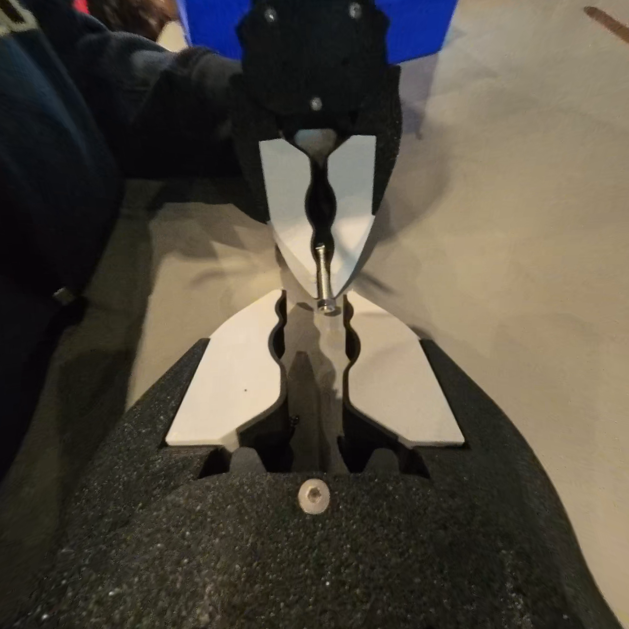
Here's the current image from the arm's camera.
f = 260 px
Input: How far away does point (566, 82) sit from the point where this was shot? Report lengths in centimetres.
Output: Its depth is about 27.3 centimeters.
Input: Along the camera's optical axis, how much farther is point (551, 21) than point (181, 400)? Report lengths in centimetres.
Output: About 26.5 centimeters.
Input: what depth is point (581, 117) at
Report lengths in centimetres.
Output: It's about 24.6 centimeters away.
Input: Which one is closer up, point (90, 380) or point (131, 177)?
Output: The nearer one is point (90, 380).
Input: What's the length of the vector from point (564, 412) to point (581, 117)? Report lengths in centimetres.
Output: Around 28.4 centimeters.
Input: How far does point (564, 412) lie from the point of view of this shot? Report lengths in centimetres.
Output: It's roughly 13.7 centimeters from the lens.
